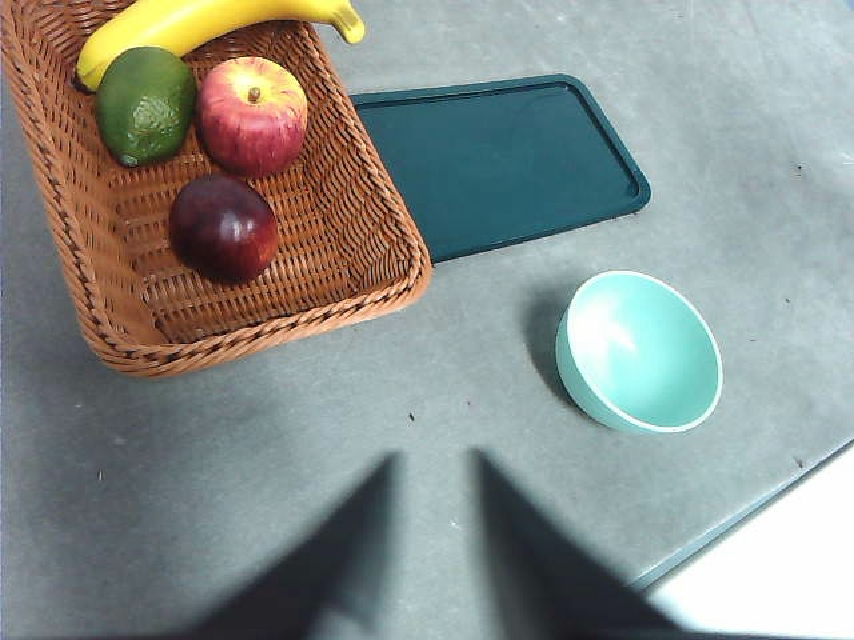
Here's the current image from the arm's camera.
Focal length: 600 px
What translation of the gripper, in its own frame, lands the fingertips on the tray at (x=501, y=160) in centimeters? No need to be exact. 5 to the right, then 2 up, then 44 forward
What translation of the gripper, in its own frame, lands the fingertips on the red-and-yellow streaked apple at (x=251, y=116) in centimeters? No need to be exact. 12 to the left, then 6 up, then 29 forward
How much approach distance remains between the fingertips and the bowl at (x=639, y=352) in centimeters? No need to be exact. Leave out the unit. 34
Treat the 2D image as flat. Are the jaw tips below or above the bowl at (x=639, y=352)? below
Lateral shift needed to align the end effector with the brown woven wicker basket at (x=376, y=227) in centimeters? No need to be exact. 4 to the left
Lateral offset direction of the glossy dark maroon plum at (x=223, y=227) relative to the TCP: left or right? left
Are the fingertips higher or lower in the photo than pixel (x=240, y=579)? higher
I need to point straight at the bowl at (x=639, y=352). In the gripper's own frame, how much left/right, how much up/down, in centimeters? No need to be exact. 16 to the right, then 12 down
